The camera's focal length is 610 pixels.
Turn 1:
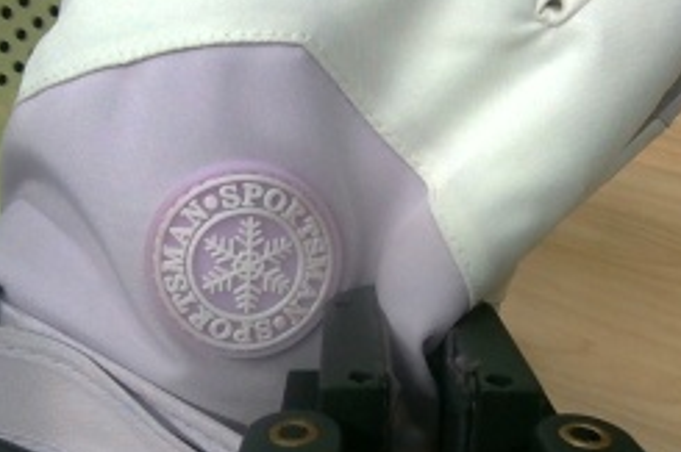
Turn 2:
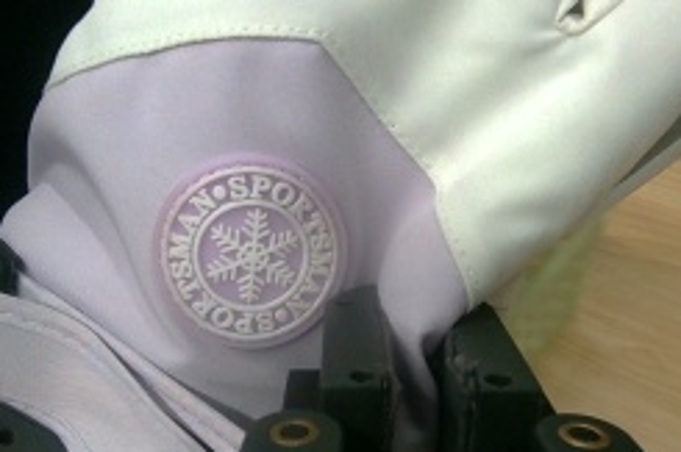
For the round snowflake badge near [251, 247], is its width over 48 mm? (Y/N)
N
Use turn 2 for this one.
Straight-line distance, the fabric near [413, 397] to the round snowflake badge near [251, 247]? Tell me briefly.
About 34 mm, straight-line.
